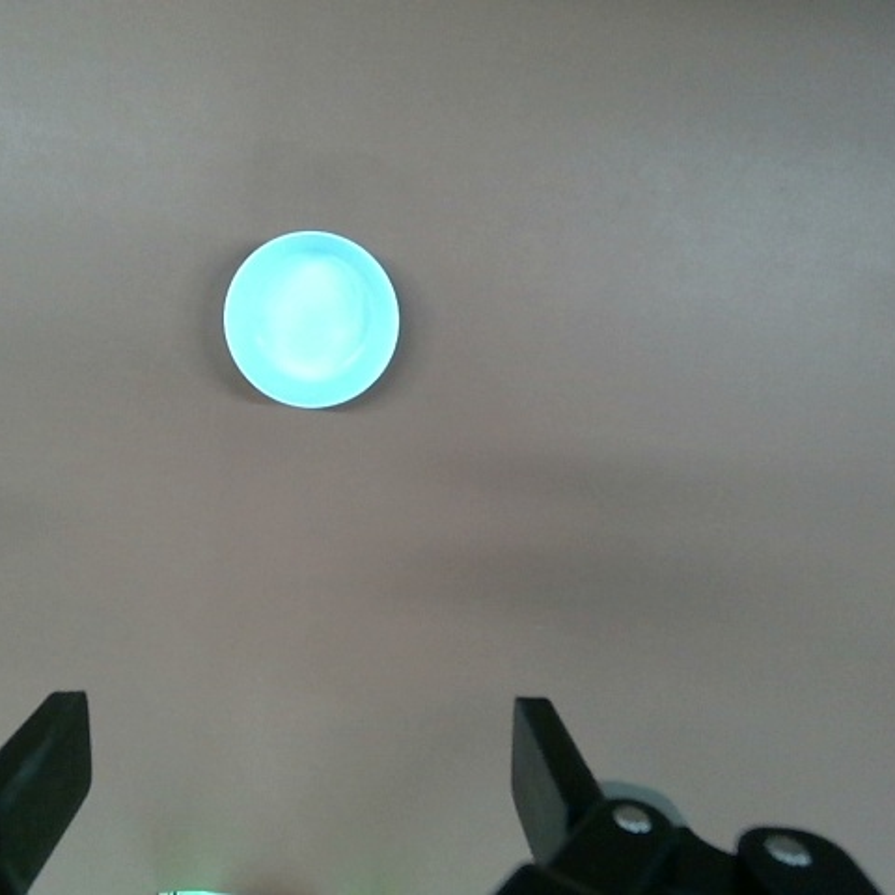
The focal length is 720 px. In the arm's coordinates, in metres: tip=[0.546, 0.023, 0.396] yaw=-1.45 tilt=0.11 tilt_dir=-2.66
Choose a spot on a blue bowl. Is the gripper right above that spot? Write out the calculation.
Blue bowl: pixel (310, 321)
Spot straight below the gripper: (315, 416)
Error right in the image ≈ -0.002 m
Error up in the image ≈ 0.072 m
Image right, in the arm's axes = (cos(yaw), sin(yaw)) = (cos(-1.45), sin(-1.45)) = (0.121, -0.993)
Image up, in the arm's axes = (-sin(yaw), cos(yaw)) = (0.993, 0.121)
Move = error right × image right + error up × image up = -0.002 × (0.121, -0.993) + 0.072 × (0.993, 0.121) = (0.071, 0.011) m
New position = tip + move = (0.546, 0.023) + (0.071, 0.011) = (0.617, 0.034) m
Length of the move = √(0.071² + 0.011²) = 0.072 m
Lined up (within 0.02 m)? 0.072 ≥ 0.02, so no
